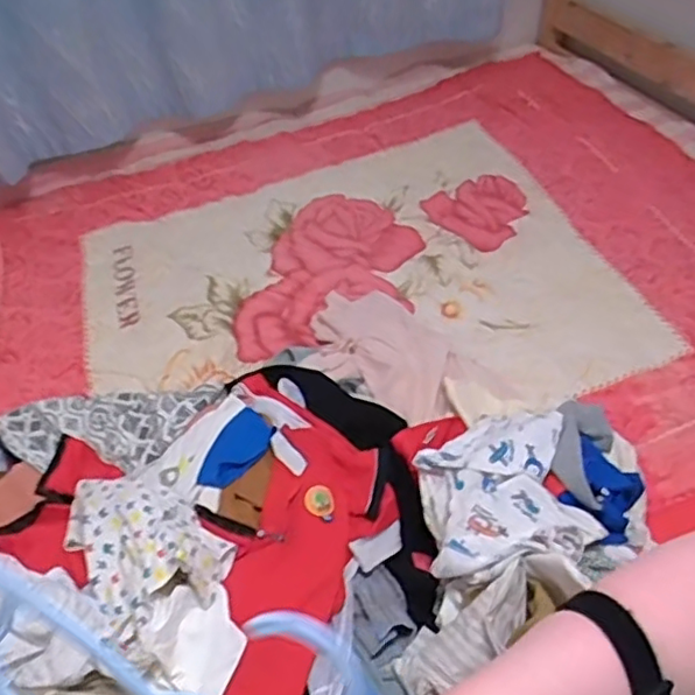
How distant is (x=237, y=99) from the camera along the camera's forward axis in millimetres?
1839

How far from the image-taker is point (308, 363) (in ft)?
4.190

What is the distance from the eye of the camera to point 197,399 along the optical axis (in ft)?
3.911

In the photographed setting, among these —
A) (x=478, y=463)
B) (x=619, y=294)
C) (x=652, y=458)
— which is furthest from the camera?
(x=619, y=294)

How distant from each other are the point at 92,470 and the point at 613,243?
1.166 metres

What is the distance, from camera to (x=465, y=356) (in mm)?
1308

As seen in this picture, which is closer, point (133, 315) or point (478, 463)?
point (478, 463)

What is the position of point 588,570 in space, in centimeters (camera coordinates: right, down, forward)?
(31.9, 29.6, 90.1)

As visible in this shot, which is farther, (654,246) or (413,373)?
(654,246)

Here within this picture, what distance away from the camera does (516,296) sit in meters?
1.409

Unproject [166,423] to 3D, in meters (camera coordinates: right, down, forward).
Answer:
(-0.313, 0.132, 1.174)

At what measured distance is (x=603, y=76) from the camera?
187.6 cm

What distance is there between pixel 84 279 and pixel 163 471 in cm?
68.6

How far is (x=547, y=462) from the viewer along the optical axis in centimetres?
95.0

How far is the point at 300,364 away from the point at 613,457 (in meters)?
0.570

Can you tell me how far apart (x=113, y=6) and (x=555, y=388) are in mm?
1287

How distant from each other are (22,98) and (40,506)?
1014 millimetres

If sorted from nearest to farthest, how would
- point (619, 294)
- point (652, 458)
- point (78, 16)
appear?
point (652, 458), point (619, 294), point (78, 16)

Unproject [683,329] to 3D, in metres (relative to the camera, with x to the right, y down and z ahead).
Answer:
(0.651, -0.035, 1.316)

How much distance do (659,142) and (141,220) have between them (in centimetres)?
129.6

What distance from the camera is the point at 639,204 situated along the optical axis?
1.566 metres

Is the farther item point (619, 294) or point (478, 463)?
point (619, 294)

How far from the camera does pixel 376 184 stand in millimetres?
1723
